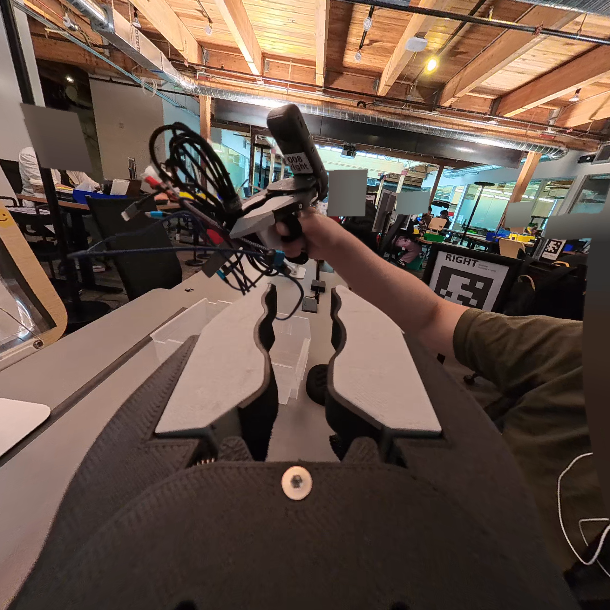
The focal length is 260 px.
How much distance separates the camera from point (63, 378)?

48.3 centimeters or so.

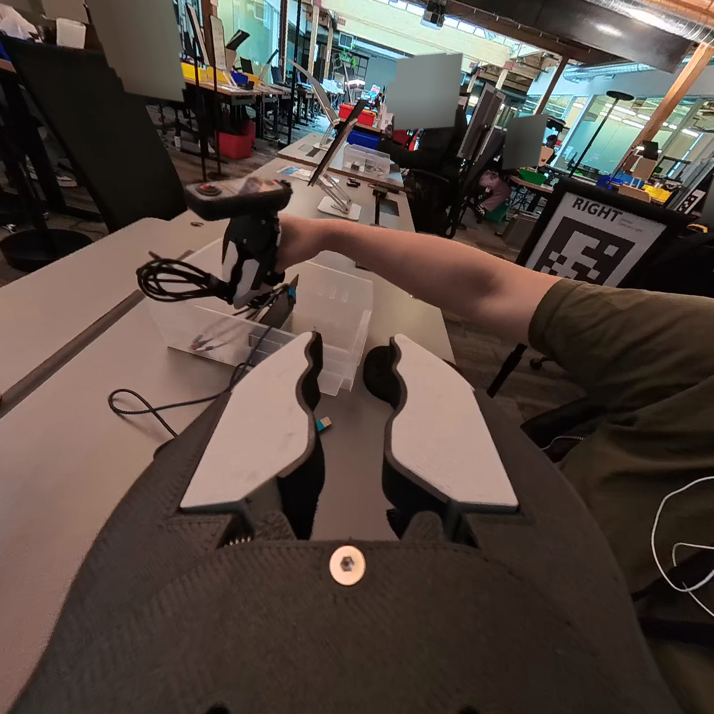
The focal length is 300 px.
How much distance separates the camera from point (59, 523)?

26.7 centimeters or so.

